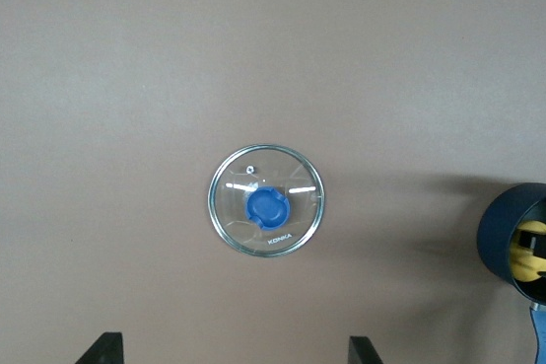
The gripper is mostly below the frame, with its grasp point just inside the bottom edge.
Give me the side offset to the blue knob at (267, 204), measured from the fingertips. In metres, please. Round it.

About 0.02 metres to the right.

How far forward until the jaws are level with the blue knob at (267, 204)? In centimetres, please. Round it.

It's 37 centimetres.

